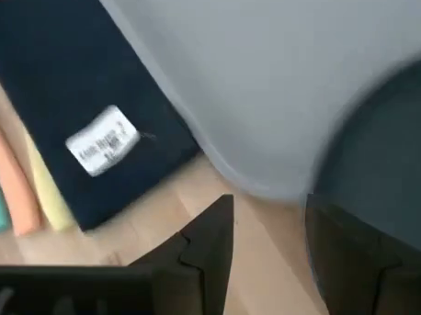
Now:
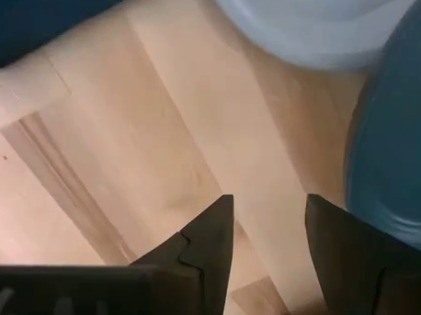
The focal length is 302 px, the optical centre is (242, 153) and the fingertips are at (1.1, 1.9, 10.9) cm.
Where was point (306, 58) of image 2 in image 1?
[286, 194]
